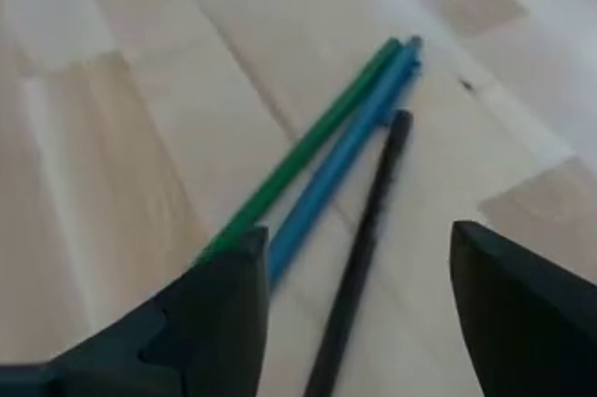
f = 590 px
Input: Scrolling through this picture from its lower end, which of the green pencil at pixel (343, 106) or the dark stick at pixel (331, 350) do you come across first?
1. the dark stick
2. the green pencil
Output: 1. the dark stick
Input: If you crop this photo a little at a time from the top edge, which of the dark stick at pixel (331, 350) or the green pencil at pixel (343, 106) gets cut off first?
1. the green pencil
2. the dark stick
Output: 1. the green pencil
